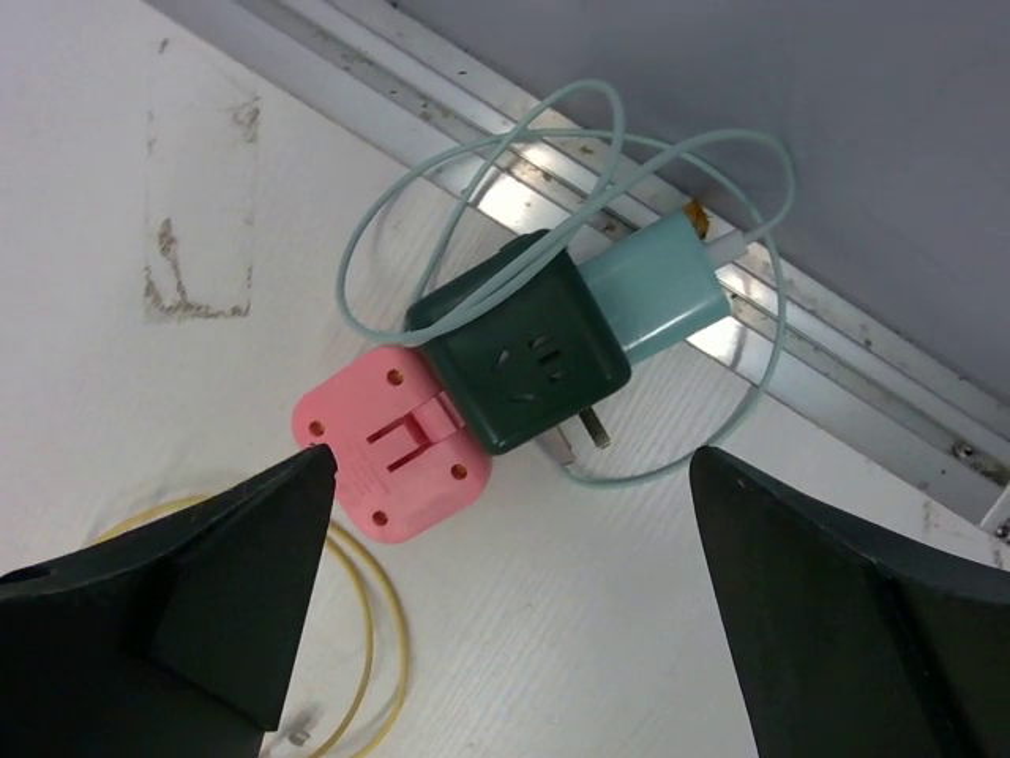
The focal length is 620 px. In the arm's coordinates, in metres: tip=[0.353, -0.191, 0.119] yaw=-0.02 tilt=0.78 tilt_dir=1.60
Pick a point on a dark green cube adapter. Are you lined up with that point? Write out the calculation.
Dark green cube adapter: pixel (542, 356)
Spot straight below the gripper: (520, 429)
Gap right in the image ≈ 0.008 m
Gap up in the image ≈ 0.024 m
Image right, in the arm's axes = (cos(yaw), sin(yaw)) = (cos(-0.02), sin(-0.02)) = (1.000, -0.020)
Image up, in the arm's axes = (-sin(yaw), cos(yaw)) = (0.020, 1.000)
Move = gap right · image right + gap up · image up = 0.008 · (1.000, -0.020) + 0.024 · (0.020, 1.000) = (0.008, 0.024) m
New position = tip + move = (0.353, -0.191) + (0.008, 0.024) = (0.361, -0.167) m
Distance to move = √(0.008² + 0.024²) = 0.025 m
Lined up (within 0.02 m)? 0.025 ≥ 0.02, so no
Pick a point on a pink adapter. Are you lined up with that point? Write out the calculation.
Pink adapter: pixel (412, 466)
Spot straight below the gripper: (520, 429)
Gap right in the image ≈ -0.039 m
Gap up in the image ≈ -0.017 m
Image right, in the arm's axes = (cos(yaw), sin(yaw)) = (cos(-0.02), sin(-0.02)) = (1.000, -0.020)
Image up, in the arm's axes = (-sin(yaw), cos(yaw)) = (0.020, 1.000)
Move = gap right · image right + gap up · image up = -0.039 · (1.000, -0.020) + (-0.017) · (0.020, 1.000) = (-0.039, -0.016) m
New position = tip + move = (0.353, -0.191) + (-0.039, -0.016) = (0.314, -0.207) m
Distance to move = √((-0.039)² + (-0.016)²) = 0.042 m
Lined up (within 0.02 m)? 0.042 ≥ 0.02, so no
